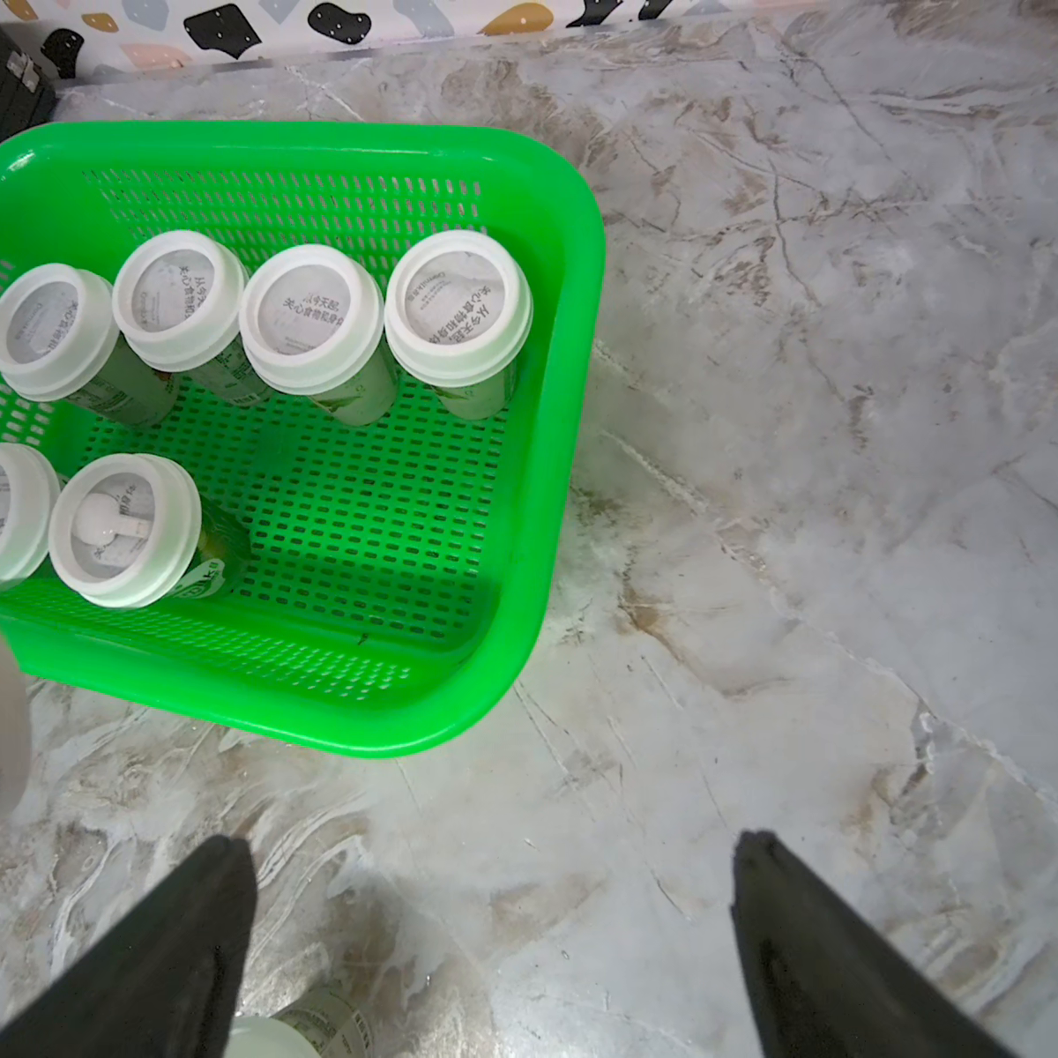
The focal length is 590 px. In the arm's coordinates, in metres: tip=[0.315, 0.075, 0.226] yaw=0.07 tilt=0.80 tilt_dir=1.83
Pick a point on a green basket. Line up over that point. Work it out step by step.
Green basket: pixel (367, 641)
Where the gripper would land: (578, 778)
Gap right in the image ~ -0.112 m
Gap up in the image ~ 0.063 m
Image right, in the arm's axes = (cos(yaw), sin(yaw)) = (cos(0.07), sin(0.07)) = (0.998, 0.070)
Image up, in the arm's axes = (-sin(yaw), cos(yaw)) = (-0.070, 0.998)
Move = gap right * image right + gap up * image up = -0.112 * (0.998, 0.070) + 0.063 * (-0.070, 0.998) = (-0.116, 0.055) m
New position = tip + move = (0.315, 0.075) + (-0.116, 0.055) = (0.199, 0.130) m
Distance to move = sqrt((-0.116)**2 + 0.055**2) = 0.128 m
Lined up before moving (within 0.02 m)? 0.128 >= 0.02, so no
